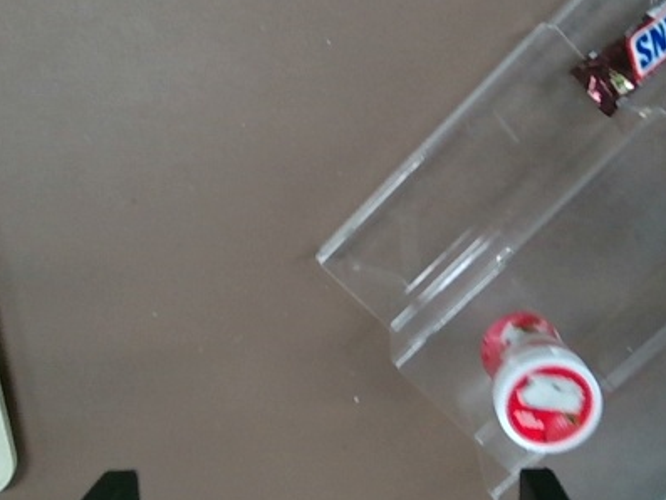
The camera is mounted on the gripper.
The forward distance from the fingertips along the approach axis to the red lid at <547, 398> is 179 mm.
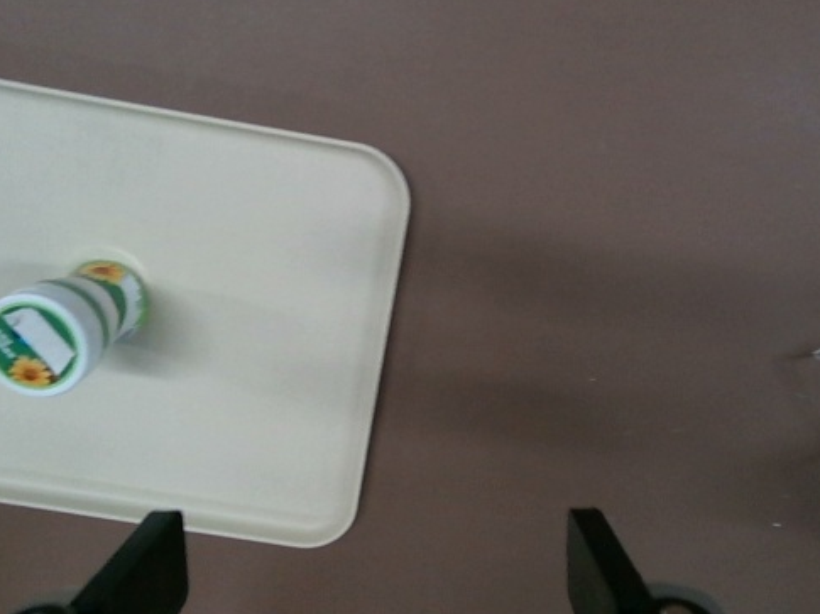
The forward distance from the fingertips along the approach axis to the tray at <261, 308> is 249 mm.
